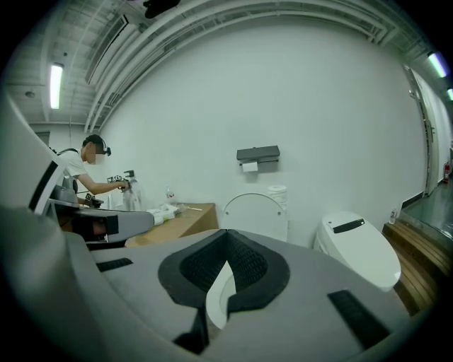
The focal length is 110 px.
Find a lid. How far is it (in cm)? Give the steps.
Location: (255, 215)
Endpoints: (226, 207), (287, 221)
Size in the image = √((287 - 226)² + (221 - 207)²) = 63 px
Real size ≈ 32.5 cm
Depth = focal length × real size / size in the image = 110 × 32.5 / 63 = 56.7 cm
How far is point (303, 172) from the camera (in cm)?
67.2
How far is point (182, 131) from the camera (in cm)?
90.9
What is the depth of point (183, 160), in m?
0.954
